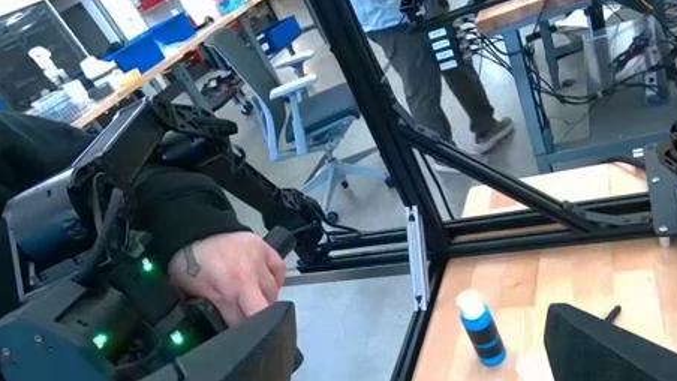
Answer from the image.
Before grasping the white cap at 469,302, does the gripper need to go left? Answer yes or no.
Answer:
No
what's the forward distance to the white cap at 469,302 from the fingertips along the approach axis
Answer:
384 millimetres
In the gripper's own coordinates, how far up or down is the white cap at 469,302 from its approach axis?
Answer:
Down 197 millimetres
